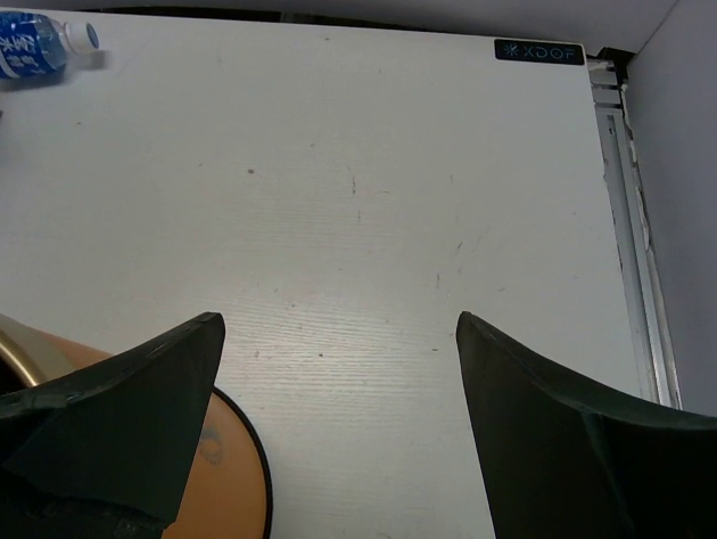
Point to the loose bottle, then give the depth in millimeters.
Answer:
(27, 47), 471 millimeters

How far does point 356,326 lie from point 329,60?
0.326 m

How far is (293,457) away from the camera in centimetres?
38.0

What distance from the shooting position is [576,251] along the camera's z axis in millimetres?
455

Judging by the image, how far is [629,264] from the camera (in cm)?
46.1

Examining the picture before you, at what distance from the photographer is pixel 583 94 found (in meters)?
0.527

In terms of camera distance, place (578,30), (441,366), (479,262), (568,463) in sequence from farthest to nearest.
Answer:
(578,30) → (479,262) → (441,366) → (568,463)

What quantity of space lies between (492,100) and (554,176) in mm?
116

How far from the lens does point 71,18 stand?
55.3 centimetres

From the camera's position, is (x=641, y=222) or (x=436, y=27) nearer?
(x=641, y=222)

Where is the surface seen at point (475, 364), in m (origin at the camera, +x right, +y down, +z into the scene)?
(0.034, 0.028, 0.131)

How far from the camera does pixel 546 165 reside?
49.1 centimetres

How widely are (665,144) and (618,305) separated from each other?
202 mm

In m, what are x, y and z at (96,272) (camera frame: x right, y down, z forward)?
(-0.259, 0.003, 0.436)

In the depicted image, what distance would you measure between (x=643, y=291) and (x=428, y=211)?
0.237 meters

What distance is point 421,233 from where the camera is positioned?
459 mm

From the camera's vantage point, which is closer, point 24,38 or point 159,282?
point 159,282

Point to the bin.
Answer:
(227,458)

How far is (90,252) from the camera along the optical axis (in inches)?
17.45
